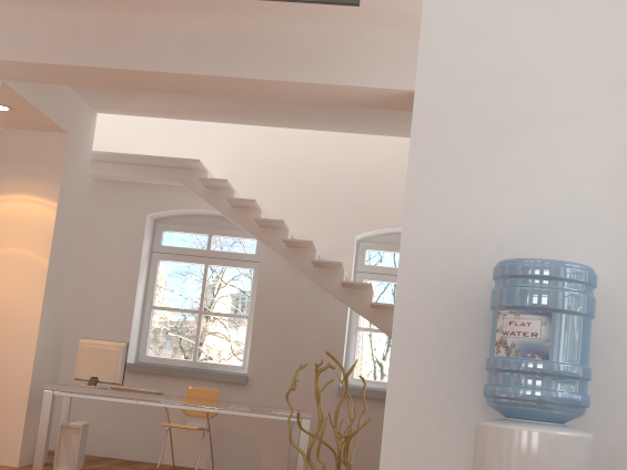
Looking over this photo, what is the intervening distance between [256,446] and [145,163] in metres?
3.14

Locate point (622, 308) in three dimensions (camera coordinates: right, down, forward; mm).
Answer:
(1205, 288, 3873)

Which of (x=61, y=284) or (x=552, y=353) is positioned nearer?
(x=552, y=353)

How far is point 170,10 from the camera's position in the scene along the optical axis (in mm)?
6725

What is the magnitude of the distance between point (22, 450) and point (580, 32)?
20.9ft

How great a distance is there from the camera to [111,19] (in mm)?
6892

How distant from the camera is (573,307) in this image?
11.4 feet

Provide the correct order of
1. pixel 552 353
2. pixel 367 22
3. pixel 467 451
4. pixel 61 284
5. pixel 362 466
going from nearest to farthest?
pixel 552 353, pixel 467 451, pixel 367 22, pixel 61 284, pixel 362 466

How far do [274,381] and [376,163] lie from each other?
2571 millimetres

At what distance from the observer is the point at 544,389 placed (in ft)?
11.2

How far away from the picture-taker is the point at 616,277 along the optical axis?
389 cm

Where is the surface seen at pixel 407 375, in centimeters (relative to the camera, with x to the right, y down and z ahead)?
(37, 55, 390)

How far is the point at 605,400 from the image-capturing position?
3.82 metres

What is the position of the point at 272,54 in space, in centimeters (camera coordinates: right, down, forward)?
(-28, -124, 674)

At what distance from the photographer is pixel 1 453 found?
850cm

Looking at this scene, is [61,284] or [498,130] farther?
[61,284]

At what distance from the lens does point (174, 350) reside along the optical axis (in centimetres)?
1258

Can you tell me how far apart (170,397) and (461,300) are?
15.7ft

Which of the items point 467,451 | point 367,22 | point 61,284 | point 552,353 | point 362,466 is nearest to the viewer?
point 552,353

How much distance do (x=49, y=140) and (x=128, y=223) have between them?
198 centimetres

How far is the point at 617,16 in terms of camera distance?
13.3 ft

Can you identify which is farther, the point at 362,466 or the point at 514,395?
the point at 362,466

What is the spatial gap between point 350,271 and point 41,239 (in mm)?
3293
